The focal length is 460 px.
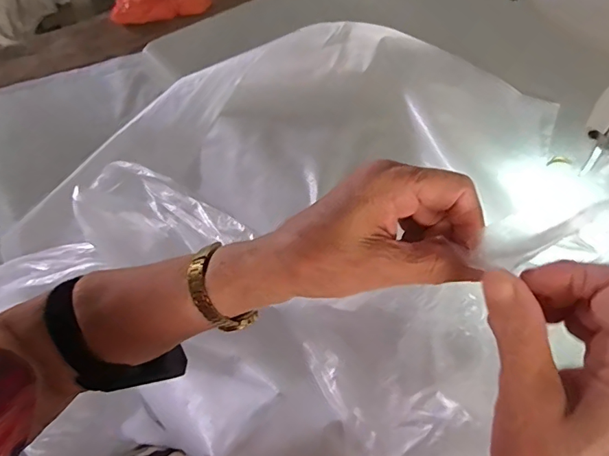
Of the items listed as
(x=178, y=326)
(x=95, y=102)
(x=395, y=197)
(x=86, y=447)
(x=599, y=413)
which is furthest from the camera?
(x=95, y=102)

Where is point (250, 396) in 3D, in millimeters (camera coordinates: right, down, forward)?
(-49, 152, 415)

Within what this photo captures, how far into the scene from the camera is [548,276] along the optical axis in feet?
0.685

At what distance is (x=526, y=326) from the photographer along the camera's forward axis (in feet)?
0.616

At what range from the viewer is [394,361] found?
395mm

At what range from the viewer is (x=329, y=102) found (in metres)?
0.592

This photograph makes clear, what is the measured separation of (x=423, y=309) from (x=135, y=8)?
1.082 metres

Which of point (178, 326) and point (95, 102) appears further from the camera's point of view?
point (95, 102)

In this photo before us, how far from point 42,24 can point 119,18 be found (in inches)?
22.28

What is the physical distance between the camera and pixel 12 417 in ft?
0.876

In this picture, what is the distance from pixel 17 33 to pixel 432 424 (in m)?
1.679

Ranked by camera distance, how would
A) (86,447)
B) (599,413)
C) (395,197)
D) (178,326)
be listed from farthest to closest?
(86,447)
(178,326)
(395,197)
(599,413)

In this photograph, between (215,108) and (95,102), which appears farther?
(95,102)

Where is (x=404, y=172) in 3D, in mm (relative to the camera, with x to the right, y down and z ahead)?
(48, -27, 225)

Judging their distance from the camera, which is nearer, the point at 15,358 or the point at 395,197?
the point at 395,197

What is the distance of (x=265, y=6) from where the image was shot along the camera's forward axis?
28.88 inches

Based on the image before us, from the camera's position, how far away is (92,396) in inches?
21.43

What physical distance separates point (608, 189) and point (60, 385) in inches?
13.13

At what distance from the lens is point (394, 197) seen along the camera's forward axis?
0.226 meters

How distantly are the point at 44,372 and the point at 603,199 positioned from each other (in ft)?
1.087

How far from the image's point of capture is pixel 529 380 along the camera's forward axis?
0.608 ft

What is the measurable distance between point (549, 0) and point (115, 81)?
68.44 inches

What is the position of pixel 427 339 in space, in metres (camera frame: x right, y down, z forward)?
(0.103, 0.093, 0.386)
